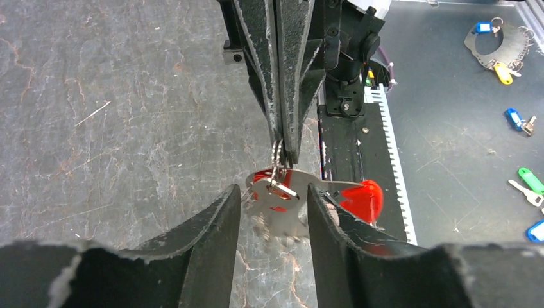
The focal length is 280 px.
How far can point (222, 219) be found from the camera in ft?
0.317

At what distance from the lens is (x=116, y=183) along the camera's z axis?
41.7cm

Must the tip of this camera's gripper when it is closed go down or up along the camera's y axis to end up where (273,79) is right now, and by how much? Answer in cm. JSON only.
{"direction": "up", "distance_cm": 5.4}

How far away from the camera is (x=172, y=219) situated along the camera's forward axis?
1.299 feet

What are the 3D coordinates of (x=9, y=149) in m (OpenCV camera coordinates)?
(-0.421, -0.008, 0.433)

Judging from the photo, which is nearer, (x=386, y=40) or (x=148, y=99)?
(x=148, y=99)

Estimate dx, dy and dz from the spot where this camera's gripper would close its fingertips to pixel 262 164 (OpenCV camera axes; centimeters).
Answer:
(-2.0, -0.3, 29.5)

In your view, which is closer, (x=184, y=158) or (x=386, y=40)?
(x=184, y=158)

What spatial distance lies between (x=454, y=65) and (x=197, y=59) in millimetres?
524

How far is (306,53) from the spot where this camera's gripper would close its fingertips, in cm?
7.9

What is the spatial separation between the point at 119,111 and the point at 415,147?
0.511m

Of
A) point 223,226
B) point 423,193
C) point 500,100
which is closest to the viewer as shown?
point 223,226

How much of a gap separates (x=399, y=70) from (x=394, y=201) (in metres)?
0.283

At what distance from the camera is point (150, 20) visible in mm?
589

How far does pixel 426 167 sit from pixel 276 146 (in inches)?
15.89

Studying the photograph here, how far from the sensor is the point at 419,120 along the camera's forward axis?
0.498 metres

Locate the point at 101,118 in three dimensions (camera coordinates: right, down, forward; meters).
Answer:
(-0.297, -0.062, 0.468)

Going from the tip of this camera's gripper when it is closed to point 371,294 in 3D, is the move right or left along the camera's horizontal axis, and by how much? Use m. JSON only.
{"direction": "right", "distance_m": 0.021}

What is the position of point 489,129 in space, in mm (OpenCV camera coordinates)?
(386, -45, 496)

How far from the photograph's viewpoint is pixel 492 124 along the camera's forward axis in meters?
0.502

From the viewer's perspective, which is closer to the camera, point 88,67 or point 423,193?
point 423,193

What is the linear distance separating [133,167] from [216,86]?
20.2cm

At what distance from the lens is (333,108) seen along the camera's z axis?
0.493 meters

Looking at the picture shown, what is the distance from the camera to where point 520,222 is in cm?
41.7

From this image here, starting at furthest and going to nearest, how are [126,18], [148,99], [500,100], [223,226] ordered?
[126,18] → [500,100] → [148,99] → [223,226]

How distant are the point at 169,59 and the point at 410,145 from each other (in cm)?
47.5

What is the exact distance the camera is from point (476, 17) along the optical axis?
2.119 feet
